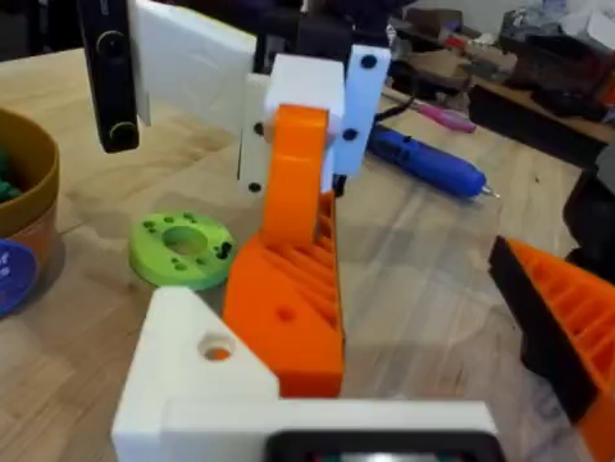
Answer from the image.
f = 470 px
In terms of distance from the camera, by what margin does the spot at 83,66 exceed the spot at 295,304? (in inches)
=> 19.8 inches
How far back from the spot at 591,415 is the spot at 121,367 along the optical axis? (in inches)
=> 7.2 inches
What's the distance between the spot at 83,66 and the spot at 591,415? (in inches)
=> 28.2 inches
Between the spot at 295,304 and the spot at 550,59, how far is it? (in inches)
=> 88.3 inches
